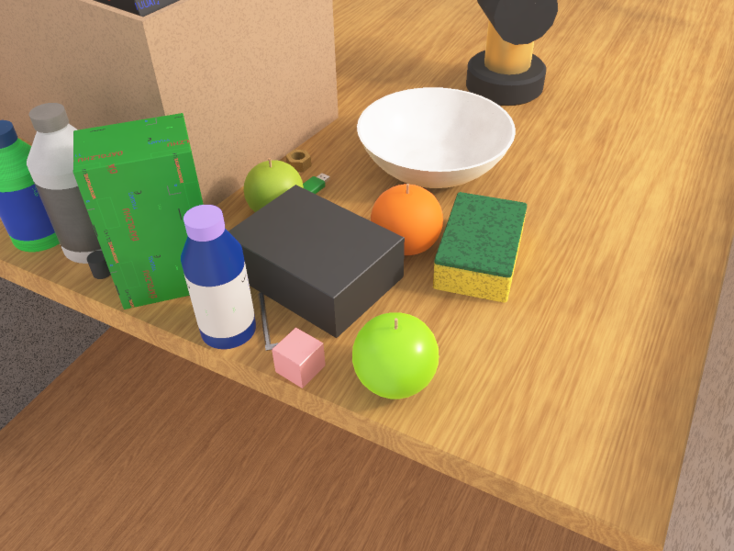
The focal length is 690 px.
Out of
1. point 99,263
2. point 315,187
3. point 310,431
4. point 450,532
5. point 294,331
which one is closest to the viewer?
point 294,331

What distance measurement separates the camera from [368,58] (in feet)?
3.324

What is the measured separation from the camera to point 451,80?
96.1 cm

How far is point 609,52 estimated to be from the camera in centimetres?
101.3

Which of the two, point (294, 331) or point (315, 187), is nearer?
point (294, 331)

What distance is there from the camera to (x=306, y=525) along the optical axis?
4.173 ft

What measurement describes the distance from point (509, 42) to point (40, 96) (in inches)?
21.74

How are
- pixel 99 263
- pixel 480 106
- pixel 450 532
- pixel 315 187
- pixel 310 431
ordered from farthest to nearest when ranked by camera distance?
pixel 310 431
pixel 450 532
pixel 480 106
pixel 315 187
pixel 99 263

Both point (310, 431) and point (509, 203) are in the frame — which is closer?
point (509, 203)

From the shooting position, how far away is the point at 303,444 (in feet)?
4.583

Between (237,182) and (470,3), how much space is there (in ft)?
1.971

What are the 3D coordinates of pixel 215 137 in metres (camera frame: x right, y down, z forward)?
(-0.157, -0.143, 0.719)

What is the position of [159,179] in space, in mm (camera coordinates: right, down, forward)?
(-170, -79, 569)

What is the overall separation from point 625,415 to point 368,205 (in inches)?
13.60

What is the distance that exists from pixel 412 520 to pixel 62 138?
0.939m

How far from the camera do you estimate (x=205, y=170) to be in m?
0.726

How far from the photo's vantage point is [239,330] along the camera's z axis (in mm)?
602

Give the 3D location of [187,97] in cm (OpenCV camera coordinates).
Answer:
(-17.2, -17.0, 66.6)

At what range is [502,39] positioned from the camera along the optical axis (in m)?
0.869

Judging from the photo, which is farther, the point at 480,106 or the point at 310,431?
the point at 310,431

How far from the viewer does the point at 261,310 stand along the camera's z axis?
639mm

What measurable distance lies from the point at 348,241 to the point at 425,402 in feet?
0.539

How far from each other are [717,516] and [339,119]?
610 millimetres
